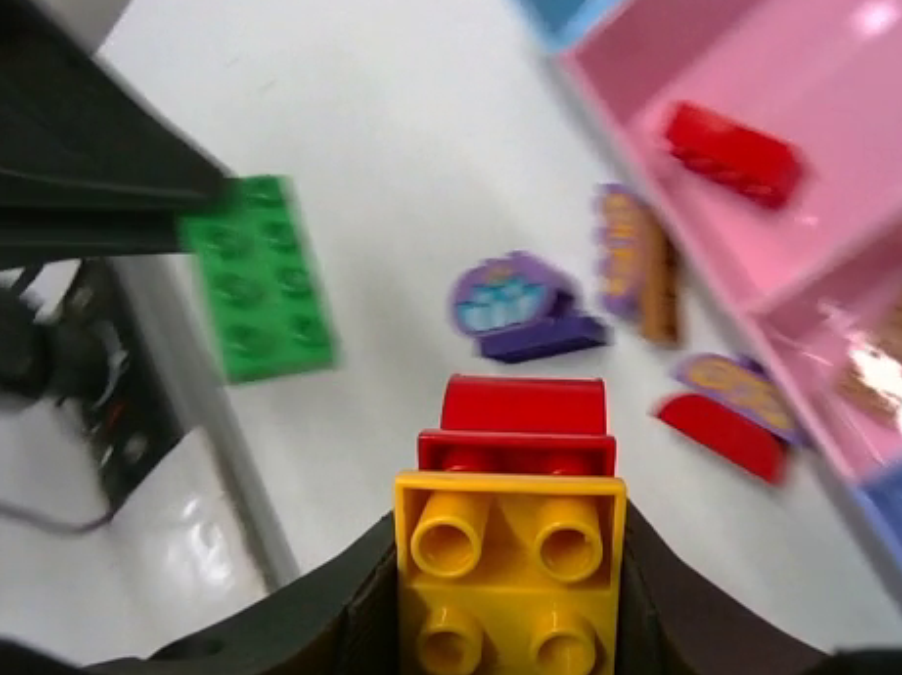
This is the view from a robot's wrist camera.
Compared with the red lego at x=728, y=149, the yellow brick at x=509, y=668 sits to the left in the photo.
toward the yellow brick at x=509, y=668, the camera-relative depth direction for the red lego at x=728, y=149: closer
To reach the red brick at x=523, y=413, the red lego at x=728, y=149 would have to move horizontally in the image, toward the left.
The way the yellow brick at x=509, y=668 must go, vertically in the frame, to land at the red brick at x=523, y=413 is up.
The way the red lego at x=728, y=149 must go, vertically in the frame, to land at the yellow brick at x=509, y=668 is down.
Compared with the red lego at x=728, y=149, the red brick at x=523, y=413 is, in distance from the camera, closer.
